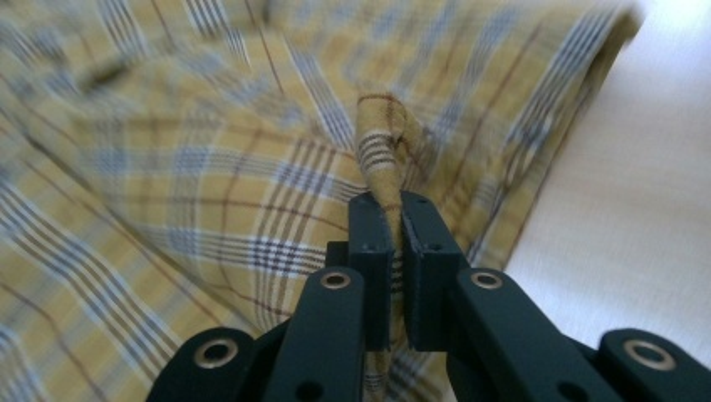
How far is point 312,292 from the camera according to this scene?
0.219ft

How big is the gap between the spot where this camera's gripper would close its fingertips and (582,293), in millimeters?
76

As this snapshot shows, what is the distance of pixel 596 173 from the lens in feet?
0.469

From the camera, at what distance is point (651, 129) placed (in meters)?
0.144

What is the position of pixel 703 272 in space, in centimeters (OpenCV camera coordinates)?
(11.5, 2.4, 11.9)

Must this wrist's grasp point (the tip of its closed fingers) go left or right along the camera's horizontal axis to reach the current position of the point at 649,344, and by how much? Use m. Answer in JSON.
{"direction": "right", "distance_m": 0.037}

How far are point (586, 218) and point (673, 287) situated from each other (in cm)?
3.3

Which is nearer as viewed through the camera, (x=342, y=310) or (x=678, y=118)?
(x=342, y=310)

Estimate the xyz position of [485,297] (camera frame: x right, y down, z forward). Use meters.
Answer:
(0.023, 0.017, 0.064)

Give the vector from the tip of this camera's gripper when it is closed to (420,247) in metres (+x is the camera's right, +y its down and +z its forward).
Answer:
(0.005, 0.003, -0.036)

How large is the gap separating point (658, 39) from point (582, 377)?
0.181m

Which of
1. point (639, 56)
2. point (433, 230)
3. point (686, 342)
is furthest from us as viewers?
point (639, 56)

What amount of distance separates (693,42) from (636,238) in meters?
0.096

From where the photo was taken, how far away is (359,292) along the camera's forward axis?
0.217 feet

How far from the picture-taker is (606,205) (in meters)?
0.137

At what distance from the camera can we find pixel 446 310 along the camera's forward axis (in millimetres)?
74

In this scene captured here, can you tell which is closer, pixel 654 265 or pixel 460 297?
pixel 460 297

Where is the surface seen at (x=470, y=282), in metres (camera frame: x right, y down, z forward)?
(0.022, 0.015, 0.069)

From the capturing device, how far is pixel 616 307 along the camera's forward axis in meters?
0.121

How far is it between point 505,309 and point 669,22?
183mm

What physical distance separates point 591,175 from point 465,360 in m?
0.112

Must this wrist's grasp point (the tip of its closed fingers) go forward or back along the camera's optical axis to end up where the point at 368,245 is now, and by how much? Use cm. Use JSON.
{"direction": "back", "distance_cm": 3.5}

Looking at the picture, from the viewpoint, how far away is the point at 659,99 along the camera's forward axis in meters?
0.149

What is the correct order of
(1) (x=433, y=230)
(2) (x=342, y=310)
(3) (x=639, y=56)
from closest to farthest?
(2) (x=342, y=310) < (1) (x=433, y=230) < (3) (x=639, y=56)

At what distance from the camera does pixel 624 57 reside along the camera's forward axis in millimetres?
161

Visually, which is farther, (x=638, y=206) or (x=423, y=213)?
(x=638, y=206)

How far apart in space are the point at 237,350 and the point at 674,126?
17.6 centimetres
